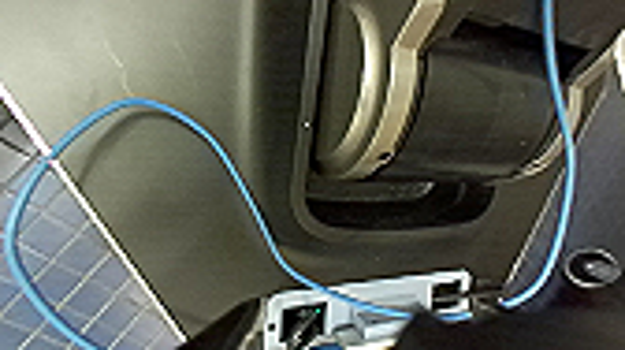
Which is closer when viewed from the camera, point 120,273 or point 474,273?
point 474,273

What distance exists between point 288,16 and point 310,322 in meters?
0.224

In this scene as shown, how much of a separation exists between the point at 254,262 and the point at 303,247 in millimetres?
40

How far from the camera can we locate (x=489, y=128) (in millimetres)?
214

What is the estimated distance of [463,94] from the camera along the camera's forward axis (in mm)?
196

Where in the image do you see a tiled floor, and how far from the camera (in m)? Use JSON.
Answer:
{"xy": [57, 273], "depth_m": 0.505}

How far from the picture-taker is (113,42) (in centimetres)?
20.6

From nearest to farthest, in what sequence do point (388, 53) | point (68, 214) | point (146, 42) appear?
point (388, 53), point (146, 42), point (68, 214)

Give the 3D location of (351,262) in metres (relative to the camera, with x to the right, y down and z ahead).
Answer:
(0.038, 0.068, 0.292)

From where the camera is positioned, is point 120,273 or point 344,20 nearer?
point 344,20

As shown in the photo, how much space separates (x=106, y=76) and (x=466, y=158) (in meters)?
0.239

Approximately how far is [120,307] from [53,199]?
0.204 m

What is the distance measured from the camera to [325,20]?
219mm

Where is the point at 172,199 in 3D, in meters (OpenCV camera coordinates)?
(-0.092, 0.010, 0.227)

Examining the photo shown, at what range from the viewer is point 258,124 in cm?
24.3

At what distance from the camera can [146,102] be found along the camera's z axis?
198 mm

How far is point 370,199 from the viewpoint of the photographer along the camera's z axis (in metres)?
0.341

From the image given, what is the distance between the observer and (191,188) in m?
0.232
